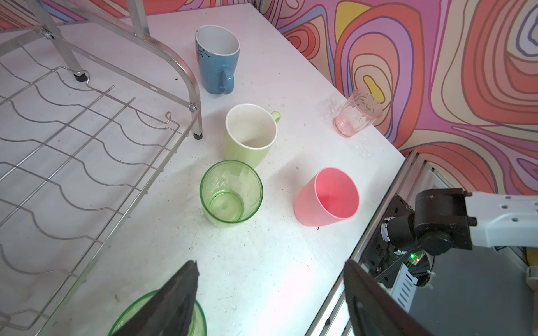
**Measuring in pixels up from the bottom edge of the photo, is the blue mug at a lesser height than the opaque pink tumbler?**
no

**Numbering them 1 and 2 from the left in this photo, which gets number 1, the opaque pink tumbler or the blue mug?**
the blue mug

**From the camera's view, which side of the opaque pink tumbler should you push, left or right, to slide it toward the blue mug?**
right

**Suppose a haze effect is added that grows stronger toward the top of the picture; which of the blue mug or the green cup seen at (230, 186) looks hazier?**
the blue mug

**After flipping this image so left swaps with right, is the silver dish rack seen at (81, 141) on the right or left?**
right

